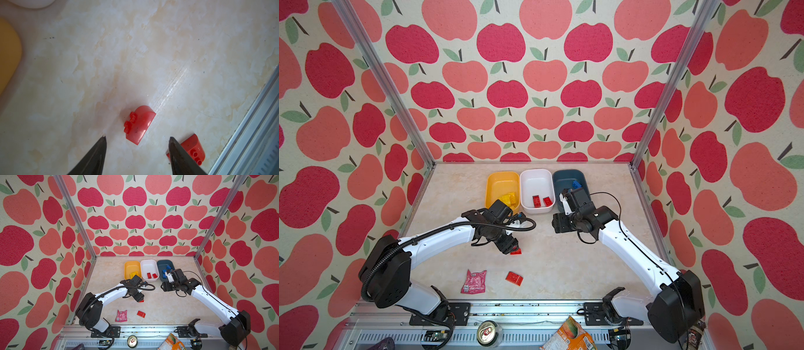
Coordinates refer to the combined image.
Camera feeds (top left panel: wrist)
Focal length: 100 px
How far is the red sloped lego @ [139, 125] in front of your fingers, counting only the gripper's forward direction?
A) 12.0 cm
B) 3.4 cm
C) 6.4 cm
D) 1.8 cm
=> B
